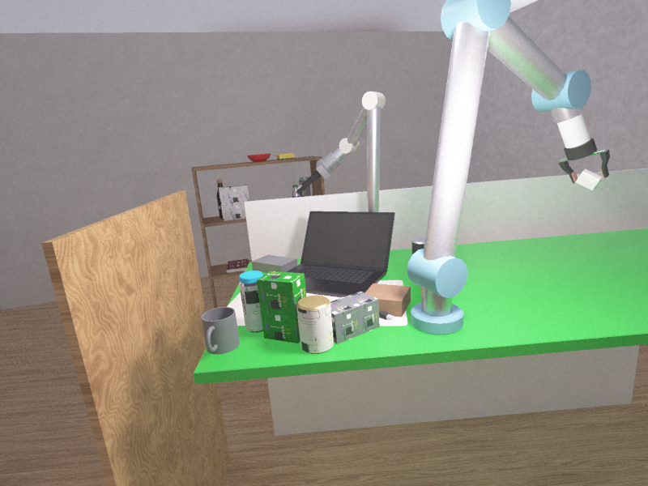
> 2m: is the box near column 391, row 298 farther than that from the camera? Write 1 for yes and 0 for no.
0
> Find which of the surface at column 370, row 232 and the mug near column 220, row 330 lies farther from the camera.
surface at column 370, row 232
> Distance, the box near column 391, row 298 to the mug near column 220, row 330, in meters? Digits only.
0.42
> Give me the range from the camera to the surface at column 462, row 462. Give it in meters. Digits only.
1.66
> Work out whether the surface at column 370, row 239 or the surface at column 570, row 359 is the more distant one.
surface at column 570, row 359
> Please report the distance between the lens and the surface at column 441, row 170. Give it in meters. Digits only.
0.85
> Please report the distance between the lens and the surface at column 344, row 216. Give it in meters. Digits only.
1.42
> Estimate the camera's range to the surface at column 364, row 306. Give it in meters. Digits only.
0.90
